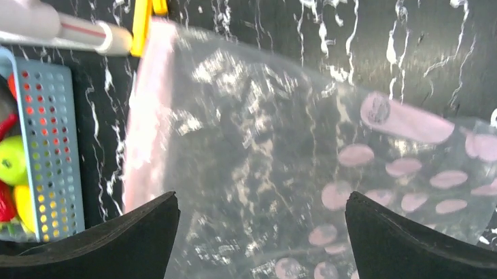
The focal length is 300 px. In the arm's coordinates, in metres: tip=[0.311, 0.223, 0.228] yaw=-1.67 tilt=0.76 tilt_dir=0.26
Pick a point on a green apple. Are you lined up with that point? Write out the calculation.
Green apple: pixel (9, 159)
Spot straight below the gripper: (318, 147)
Error right in the image ≈ -0.408 m
Error up in the image ≈ -0.021 m
Image right, in the arm's axes = (cos(yaw), sin(yaw)) = (cos(-1.67), sin(-1.67)) = (-0.099, -0.995)
Image up, in the arm's axes = (-sin(yaw), cos(yaw)) = (0.995, -0.099)
Move = error right · image right + error up · image up = -0.408 · (-0.099, -0.995) + (-0.021) · (0.995, -0.099) = (0.019, 0.408) m
New position = tip + move = (0.311, 0.223) + (0.019, 0.408) = (0.330, 0.631) m
Distance to move = √(0.019² + 0.408²) = 0.408 m
Lined up (within 0.02 m)? 0.408 ≥ 0.02, so no
